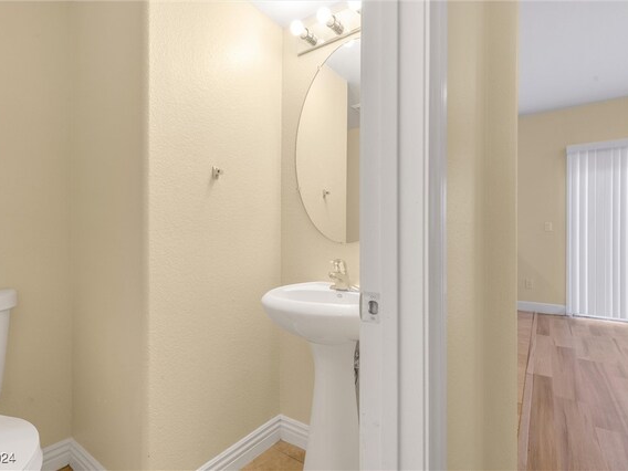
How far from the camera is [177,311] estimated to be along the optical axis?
136cm

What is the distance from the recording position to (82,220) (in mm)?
1568

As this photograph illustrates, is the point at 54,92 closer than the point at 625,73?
Yes

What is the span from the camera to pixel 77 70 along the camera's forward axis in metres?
1.61

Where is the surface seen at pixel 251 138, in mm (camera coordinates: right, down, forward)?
(-300, -464, 1698)

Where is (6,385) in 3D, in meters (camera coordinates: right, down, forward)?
(-1.27, 0.62, 1.43)

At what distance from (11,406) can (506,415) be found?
184 centimetres

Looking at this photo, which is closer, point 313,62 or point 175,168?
point 175,168

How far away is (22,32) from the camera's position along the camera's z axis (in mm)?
1482

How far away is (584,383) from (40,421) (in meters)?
3.21

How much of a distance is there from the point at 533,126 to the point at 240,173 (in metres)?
4.28

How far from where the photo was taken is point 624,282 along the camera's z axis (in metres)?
3.98

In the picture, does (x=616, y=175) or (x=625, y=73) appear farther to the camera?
(x=616, y=175)

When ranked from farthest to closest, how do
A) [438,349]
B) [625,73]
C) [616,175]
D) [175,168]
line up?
[616,175] > [625,73] > [175,168] > [438,349]

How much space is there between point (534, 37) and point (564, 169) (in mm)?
2297

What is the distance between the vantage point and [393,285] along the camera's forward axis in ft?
1.96

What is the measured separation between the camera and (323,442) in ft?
4.54

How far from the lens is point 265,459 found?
166 centimetres

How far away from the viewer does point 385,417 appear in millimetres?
602

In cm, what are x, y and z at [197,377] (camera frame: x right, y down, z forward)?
(-47, 58, 143)

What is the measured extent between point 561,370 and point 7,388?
338cm

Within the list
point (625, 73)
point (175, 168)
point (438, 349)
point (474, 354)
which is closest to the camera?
point (438, 349)

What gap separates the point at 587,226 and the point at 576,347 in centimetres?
167
